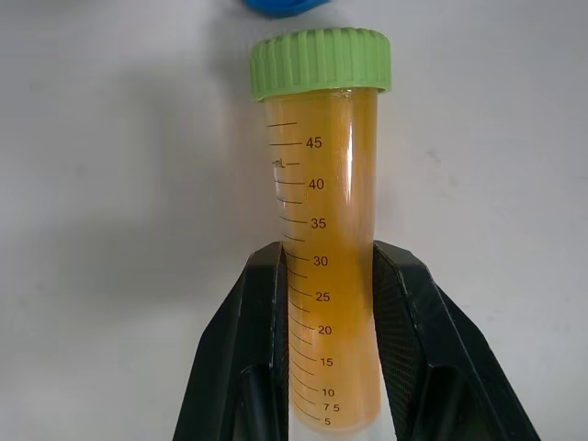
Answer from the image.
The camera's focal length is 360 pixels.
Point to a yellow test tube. (x=322, y=211)
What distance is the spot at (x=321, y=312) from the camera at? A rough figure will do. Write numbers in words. nine centimetres
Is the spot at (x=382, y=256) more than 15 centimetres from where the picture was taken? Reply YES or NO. NO
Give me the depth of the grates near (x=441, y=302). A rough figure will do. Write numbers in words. no grates in view
